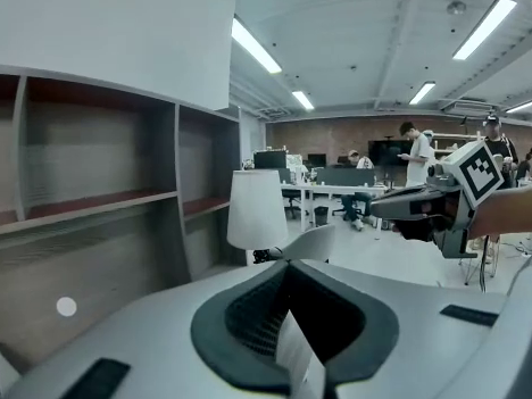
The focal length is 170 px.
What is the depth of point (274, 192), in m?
0.406
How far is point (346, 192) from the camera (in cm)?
229.8
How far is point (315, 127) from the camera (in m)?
4.784
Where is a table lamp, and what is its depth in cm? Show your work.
Pixel: (256, 218)
Edge pixels: (229, 215), (284, 215)
Span in pixels = 284 − 229 = 55 px
Real span ≈ 13.3 cm
Depth = focal length × real span ÷ span in pixels = 170 × 13.3 ÷ 55 = 41.1 cm
